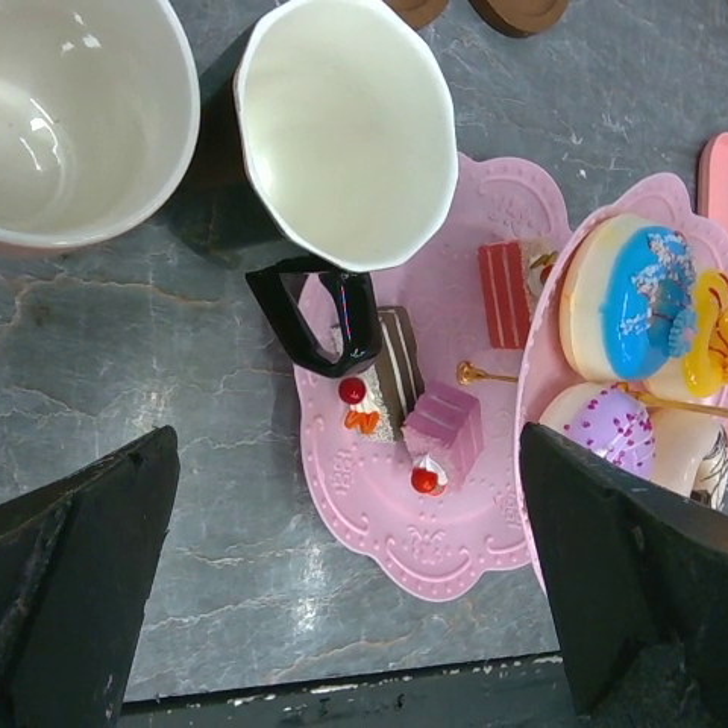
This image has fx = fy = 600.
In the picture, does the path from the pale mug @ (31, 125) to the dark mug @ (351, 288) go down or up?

down

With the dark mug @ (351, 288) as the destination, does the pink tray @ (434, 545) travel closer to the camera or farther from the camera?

closer

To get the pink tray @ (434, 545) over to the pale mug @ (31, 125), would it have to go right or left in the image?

left

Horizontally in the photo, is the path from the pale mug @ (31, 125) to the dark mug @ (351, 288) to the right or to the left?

right

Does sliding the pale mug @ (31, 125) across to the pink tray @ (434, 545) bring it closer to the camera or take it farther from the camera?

farther

